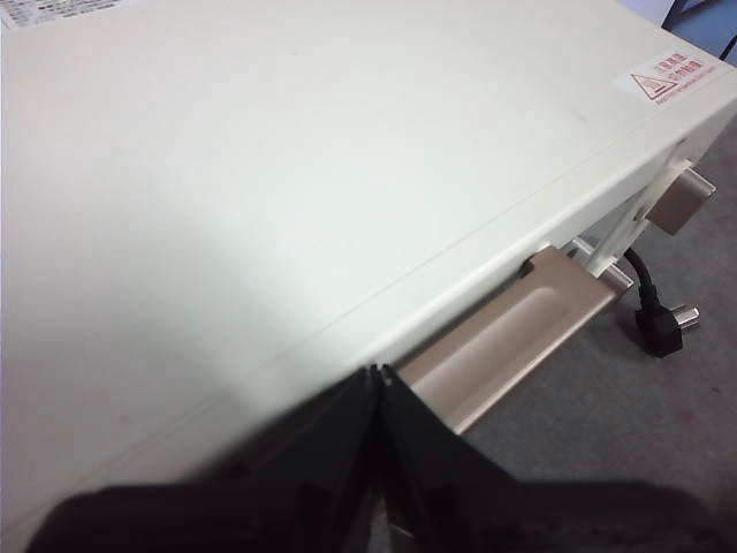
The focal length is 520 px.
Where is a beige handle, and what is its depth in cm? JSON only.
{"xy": [507, 334], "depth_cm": 16.0}
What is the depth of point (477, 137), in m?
0.191
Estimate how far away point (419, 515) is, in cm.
7.5
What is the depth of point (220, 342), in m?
0.134
